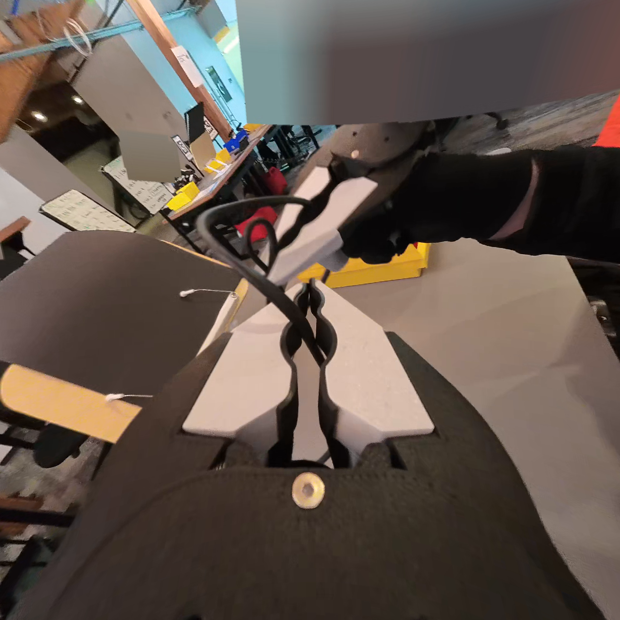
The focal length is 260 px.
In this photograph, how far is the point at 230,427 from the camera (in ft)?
0.210

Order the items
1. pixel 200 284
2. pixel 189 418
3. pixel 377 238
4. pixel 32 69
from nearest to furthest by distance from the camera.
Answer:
pixel 189 418 → pixel 377 238 → pixel 200 284 → pixel 32 69

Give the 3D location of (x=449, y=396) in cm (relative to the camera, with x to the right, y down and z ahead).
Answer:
(3.8, 2.4, 7.2)

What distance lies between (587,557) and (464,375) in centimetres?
18.8

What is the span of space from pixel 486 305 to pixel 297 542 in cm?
46.7

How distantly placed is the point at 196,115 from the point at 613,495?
9.810ft

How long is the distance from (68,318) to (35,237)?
4.534 metres

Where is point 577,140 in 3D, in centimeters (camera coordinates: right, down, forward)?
(154.5, -97.7, 150.0)

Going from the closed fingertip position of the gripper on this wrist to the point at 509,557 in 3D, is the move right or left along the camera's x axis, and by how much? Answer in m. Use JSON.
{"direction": "right", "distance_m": 0.032}

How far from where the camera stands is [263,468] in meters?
0.056

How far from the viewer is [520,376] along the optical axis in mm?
333

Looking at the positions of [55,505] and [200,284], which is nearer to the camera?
[200,284]

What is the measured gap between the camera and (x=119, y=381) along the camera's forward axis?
14.86 inches

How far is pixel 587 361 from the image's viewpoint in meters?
0.309

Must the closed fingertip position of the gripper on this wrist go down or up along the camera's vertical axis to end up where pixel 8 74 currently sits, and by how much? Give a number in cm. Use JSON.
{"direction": "up", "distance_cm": 366.2}

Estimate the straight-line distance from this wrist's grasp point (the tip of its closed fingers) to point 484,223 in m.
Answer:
0.180

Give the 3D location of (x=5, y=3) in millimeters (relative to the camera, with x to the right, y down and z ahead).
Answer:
(-2752, -2772, 2349)

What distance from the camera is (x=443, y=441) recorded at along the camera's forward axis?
0.061 metres

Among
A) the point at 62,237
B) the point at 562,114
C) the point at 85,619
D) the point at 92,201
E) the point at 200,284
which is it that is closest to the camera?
the point at 85,619

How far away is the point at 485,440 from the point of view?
6.1 centimetres

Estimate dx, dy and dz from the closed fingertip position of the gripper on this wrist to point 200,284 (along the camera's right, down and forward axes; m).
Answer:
(-0.206, -0.032, 0.339)

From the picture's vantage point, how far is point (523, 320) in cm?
37.3

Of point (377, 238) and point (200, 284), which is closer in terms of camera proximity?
point (377, 238)

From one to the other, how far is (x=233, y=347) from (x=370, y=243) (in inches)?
6.29

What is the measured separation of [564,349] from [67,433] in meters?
2.044

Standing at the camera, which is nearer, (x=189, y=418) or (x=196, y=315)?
(x=189, y=418)

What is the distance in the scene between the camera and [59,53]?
4.915m
